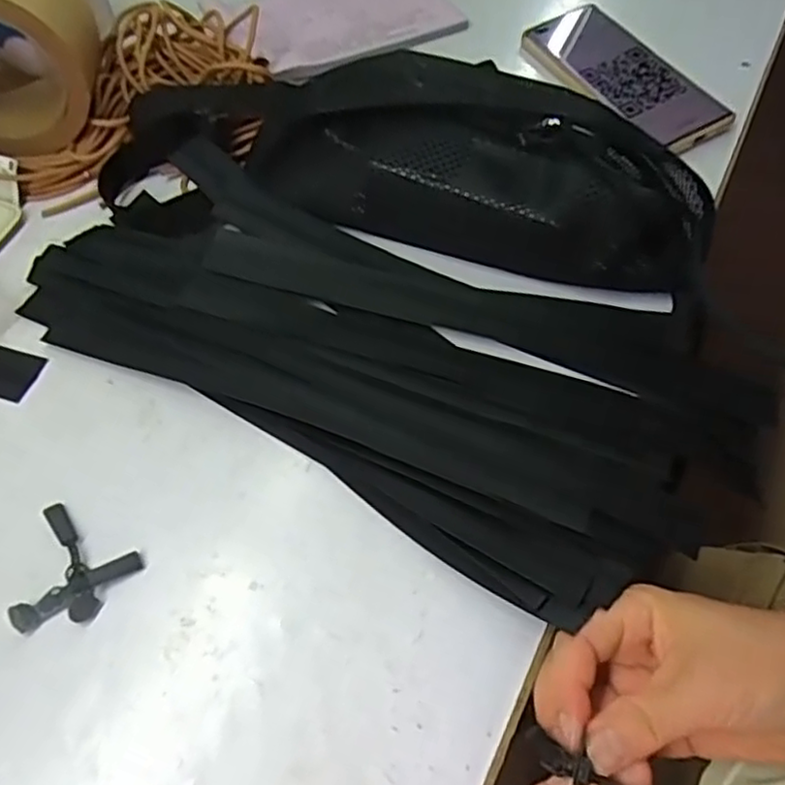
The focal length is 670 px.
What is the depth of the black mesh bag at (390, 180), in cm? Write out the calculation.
Opposite edges: (136, 98), (705, 254)
Real size ≈ 37.9 cm
Size in the image = √((705 − 136)² + (254 − 98)²) = 590 px
Distance from the camera = focal length × real size ÷ size in the image = 670 × 37.9 ÷ 590 = 43.0 cm
